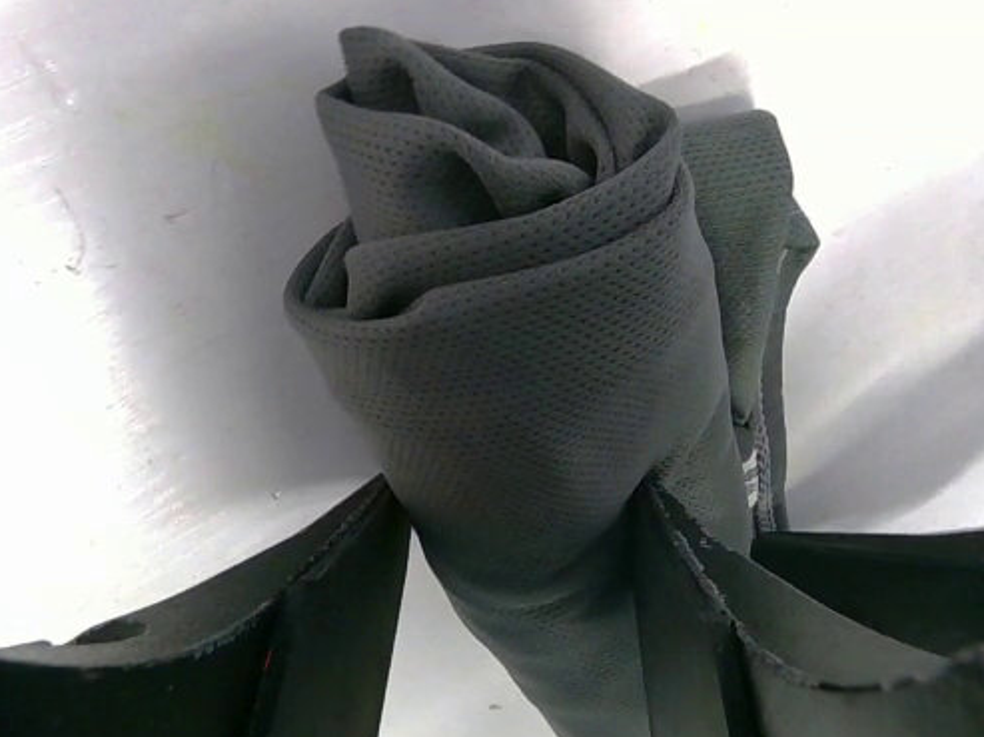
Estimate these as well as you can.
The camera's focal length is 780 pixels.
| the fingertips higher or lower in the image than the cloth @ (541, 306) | lower |
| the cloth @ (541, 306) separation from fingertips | 5 cm |
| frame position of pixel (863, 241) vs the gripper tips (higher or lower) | higher |
